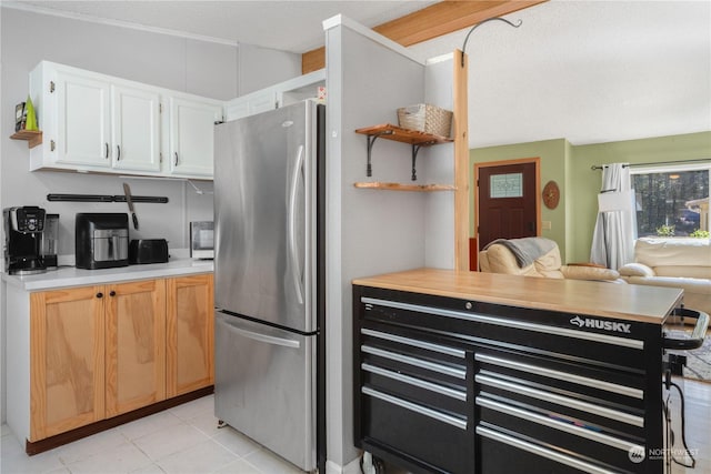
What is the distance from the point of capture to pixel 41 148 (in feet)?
7.98

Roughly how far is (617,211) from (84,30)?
23.2 ft

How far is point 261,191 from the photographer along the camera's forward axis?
2074 millimetres

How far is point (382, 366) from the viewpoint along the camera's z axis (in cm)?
183

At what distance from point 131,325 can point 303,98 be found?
6.34 ft

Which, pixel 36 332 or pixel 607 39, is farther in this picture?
pixel 607 39

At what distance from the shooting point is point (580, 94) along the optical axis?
14.9 ft

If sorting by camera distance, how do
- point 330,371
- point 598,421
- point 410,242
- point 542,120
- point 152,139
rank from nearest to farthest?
point 598,421
point 330,371
point 410,242
point 152,139
point 542,120

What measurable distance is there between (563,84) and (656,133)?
3082mm

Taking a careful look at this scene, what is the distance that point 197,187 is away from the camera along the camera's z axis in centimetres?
334

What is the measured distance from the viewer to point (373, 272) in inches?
80.7

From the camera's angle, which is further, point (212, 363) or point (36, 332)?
point (212, 363)

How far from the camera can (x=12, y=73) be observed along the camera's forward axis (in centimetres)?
252

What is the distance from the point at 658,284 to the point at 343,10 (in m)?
4.77

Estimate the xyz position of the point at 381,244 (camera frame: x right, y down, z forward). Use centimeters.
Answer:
(13, 4, 210)

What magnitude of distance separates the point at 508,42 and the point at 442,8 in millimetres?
847

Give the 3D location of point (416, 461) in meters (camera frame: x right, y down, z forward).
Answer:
(0.25, 0.92, 1.72)

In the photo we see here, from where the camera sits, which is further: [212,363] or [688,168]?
[688,168]

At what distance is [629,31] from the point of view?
3098 mm

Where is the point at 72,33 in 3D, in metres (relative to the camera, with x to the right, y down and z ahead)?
(-1.84, -1.33, 2.73)

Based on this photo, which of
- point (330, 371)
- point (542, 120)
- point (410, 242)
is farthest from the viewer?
point (542, 120)

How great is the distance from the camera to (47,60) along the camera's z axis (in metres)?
2.60

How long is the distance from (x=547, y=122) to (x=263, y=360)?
5.17 metres
